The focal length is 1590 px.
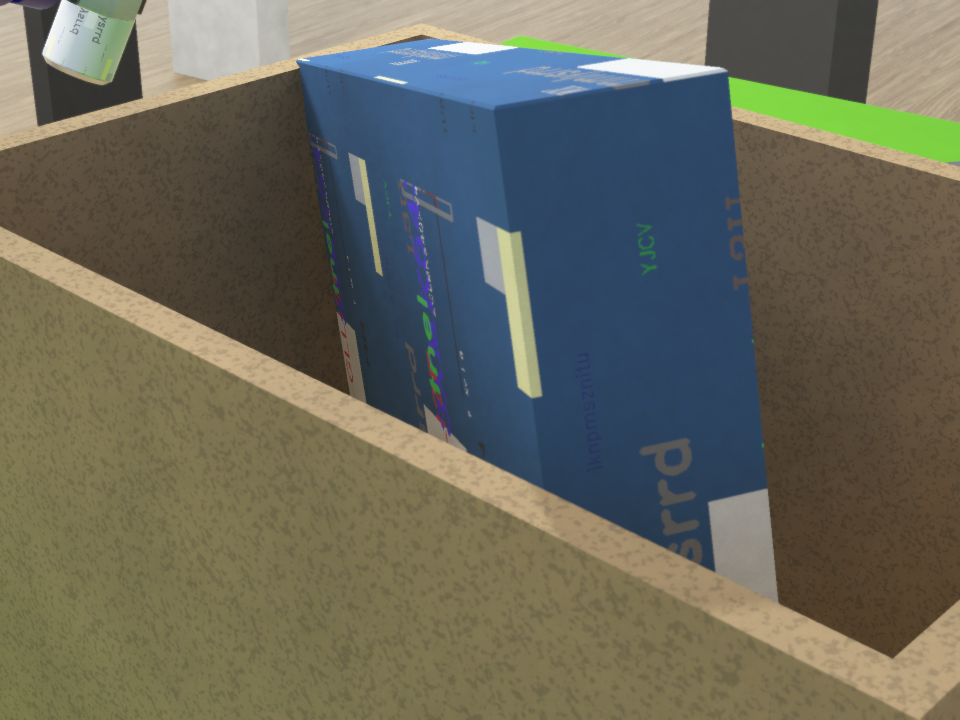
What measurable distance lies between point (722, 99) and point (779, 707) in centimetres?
14.1

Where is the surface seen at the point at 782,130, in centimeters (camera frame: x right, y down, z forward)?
(10.6, -8.0, 55.6)

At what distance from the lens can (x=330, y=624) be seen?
39.7 cm

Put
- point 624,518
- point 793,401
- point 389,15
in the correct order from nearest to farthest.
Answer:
point 624,518
point 793,401
point 389,15

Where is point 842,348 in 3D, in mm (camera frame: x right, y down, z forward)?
(129, -4, 567)

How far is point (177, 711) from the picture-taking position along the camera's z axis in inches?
18.51

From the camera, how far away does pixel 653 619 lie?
31.5 cm

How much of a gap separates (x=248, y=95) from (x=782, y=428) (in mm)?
238

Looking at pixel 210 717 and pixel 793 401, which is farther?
pixel 793 401

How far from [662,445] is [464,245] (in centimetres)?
7.3

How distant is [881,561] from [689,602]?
0.988 feet

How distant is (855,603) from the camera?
0.602m

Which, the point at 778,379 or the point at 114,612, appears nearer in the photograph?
the point at 114,612

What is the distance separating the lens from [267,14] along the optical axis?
12.583ft

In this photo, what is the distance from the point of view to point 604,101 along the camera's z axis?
1.172 ft

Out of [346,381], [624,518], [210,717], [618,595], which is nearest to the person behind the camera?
[618,595]

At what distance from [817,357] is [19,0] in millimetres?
662

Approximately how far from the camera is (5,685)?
21.80 inches

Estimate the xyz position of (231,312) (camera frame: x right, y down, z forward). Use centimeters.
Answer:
(-9.9, -1.9, 63.1)

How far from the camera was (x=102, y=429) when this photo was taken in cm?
44.4

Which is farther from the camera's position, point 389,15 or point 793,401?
point 389,15

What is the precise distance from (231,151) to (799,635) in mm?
368

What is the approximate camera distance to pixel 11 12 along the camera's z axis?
14.945ft
